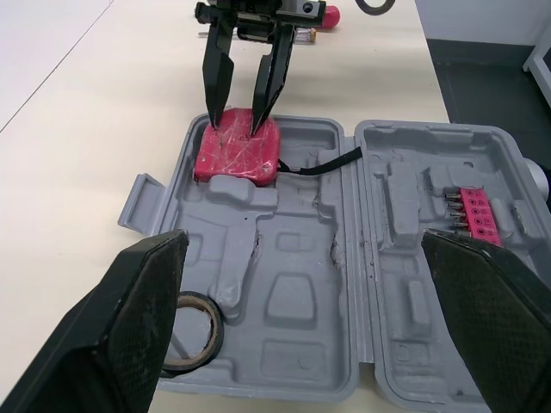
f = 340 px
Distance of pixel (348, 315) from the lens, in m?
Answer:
0.180 m.
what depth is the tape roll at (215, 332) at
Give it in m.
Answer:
Maybe 0.178 m.
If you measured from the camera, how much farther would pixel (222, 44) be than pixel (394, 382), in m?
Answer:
0.079 m behind.
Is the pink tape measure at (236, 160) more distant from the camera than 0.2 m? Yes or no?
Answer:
yes
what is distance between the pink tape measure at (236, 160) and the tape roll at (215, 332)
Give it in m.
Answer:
Estimated: 0.118 m.
